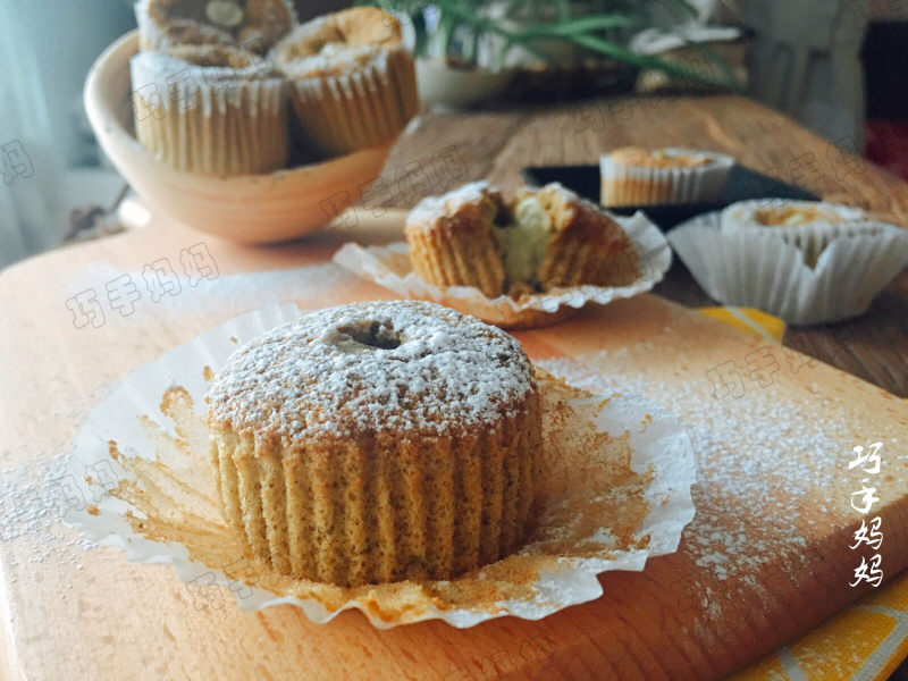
Identify the one closer to the camera: the chiffon cupcake at (378, 444) or the spot at (784, 484). Answer: The chiffon cupcake at (378, 444) is closer.
Which one's nearer, the spot at (675, 467) or the spot at (653, 351)? Answer: Should be the spot at (675, 467).
quick q: the spot at (576, 438) under 0.15 meters from the cam? Write 1 for yes and 0 for no. Answer: 0
How far do you reckon the chiffon cupcake at (378, 444) is from the spot at (576, 438)? Answer: The distance is about 0.057 meters.
